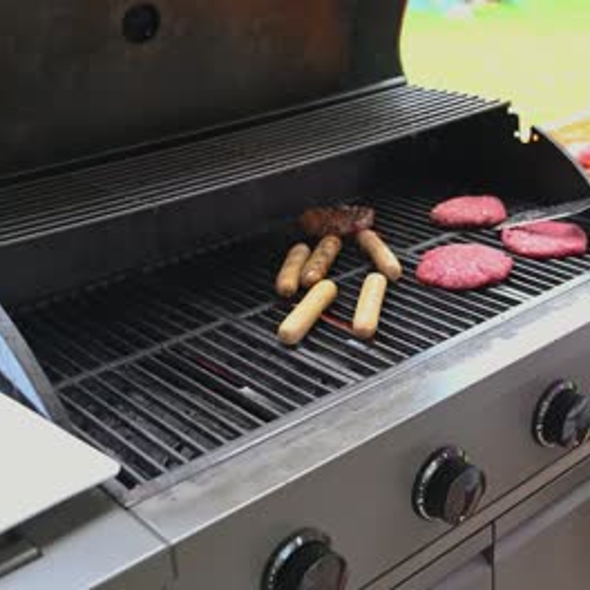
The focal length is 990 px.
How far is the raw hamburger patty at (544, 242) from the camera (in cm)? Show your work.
Opposite edges: (501, 243), (587, 237)
Physical size ≈ 9.0 cm
Apparent size = √((587 - 501)² + (243 - 237)²) = 86 px
Depth = focal length · physical size / apparent size = 990 · 9.0 / 86 = 103.6 cm
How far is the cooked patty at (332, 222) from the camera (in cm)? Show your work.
Opposite edges: (300, 222), (374, 219)
Physical size ≈ 8.2 cm
Apparent size = √((374 - 300)² + (222 - 219)²) = 74 px
Depth = focal length · physical size / apparent size = 990 · 8.2 / 74 = 109.7 cm
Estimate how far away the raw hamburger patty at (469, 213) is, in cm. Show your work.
Opposite edges: (430, 211), (507, 211)
Physical size ≈ 8.6 cm
Apparent size = 507 - 430 = 77 px
Depth = focal length · physical size / apparent size = 990 · 8.6 / 77 = 110.6 cm
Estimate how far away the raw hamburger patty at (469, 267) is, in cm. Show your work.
Opposite edges: (416, 266), (513, 266)
Physical size ≈ 9.5 cm
Apparent size = 513 - 416 = 97 px
Depth = focal length · physical size / apparent size = 990 · 9.5 / 97 = 97.0 cm
